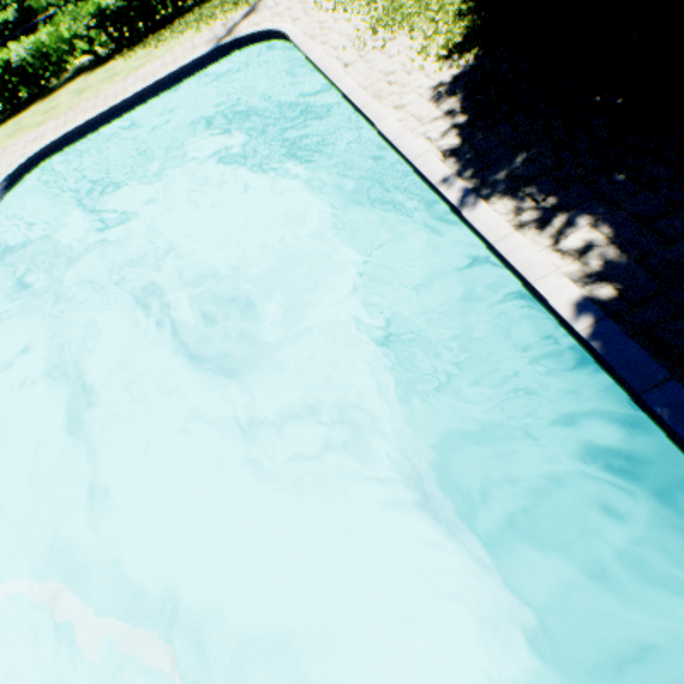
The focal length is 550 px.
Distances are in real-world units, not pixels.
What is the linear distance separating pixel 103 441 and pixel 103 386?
67.8 inches

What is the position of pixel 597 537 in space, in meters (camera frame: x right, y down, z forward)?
(2.76, 2.09, 5.97)

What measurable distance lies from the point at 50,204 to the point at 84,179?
4.48 ft

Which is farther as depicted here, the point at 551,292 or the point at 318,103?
the point at 318,103

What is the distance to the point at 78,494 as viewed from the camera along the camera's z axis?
1008 centimetres

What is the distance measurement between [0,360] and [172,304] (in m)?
4.12

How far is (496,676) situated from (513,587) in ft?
2.83

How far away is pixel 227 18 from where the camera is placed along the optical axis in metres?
18.4

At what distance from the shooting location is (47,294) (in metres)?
16.4

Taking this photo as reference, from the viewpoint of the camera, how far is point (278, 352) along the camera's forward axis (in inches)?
408

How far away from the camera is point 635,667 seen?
514 cm

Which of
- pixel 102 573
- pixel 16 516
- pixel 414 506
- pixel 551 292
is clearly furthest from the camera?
pixel 16 516

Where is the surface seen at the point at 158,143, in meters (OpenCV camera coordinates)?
(-6.05, -6.62, 17.98)

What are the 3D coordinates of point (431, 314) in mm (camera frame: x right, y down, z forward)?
(1531, -491, 9316)

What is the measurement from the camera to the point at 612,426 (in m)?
5.86

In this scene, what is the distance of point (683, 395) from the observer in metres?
4.37

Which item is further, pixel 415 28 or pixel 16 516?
pixel 415 28

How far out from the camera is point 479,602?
19.9ft

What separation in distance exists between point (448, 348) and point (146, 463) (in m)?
5.63

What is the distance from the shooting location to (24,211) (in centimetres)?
1695

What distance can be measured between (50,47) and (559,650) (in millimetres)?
26190

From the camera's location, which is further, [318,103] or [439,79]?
[318,103]

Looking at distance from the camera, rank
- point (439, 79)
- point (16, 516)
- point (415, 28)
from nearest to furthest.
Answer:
1. point (439, 79)
2. point (16, 516)
3. point (415, 28)
